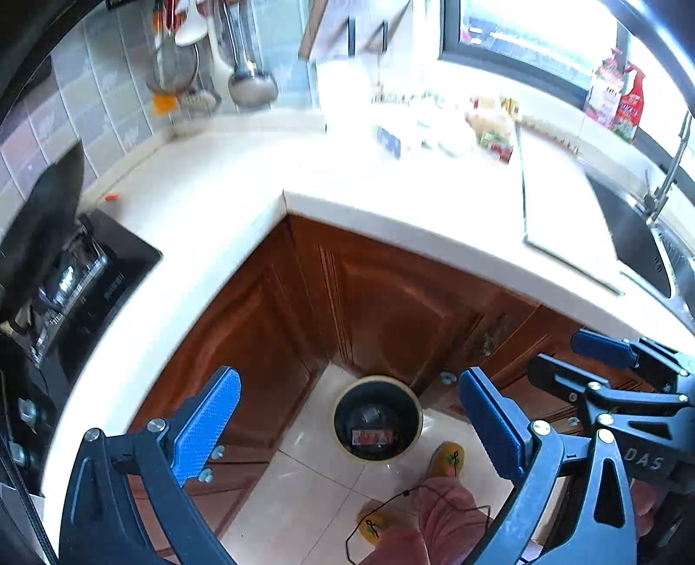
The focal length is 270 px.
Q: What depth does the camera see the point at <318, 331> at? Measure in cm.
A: Around 68.9cm.
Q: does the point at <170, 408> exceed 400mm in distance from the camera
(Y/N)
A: N
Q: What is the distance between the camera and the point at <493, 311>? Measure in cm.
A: Approximately 29.6cm.
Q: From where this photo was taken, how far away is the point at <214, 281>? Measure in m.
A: Depth: 0.264m.
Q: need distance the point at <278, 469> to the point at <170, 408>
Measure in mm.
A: Approximately 645mm.
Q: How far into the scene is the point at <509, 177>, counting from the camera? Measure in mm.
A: It's 313mm away.
